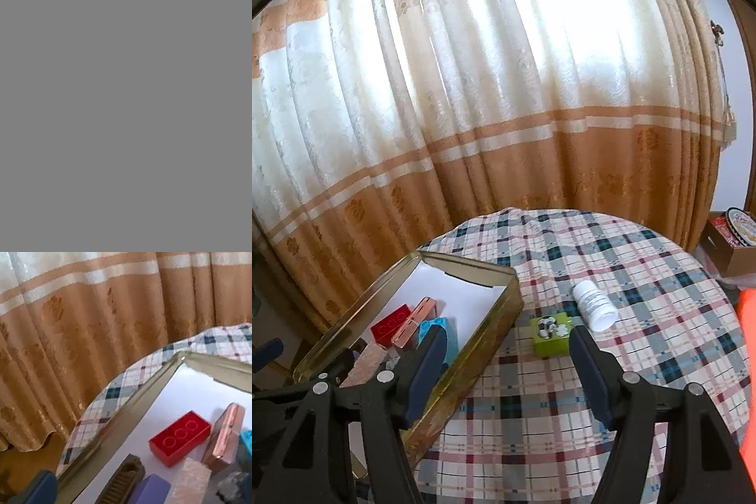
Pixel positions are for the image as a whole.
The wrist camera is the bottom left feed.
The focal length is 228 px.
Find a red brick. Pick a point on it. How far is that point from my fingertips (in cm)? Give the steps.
Where the fingertips would meet: pixel (149, 466), depth ≈ 13.1 cm
Red brick: pixel (180, 438), depth ≈ 23.1 cm
Ahead = object depth - fingertip depth = 23.1 - 13.1 = 10.0 cm
Right of the fingertips ≈ 3.1 cm
Down from the fingertips ≈ -0.3 cm
Straight-line distance = √(ahead² + right² + down²) = √(10.0² + 3.1² + (-0.3)²) = 10.5 cm
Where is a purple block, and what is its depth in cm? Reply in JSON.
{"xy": [147, 500], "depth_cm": 16.7}
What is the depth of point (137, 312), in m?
0.611
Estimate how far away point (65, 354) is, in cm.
66.8
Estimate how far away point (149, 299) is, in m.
0.546
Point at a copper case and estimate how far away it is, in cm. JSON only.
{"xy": [224, 439], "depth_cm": 19.6}
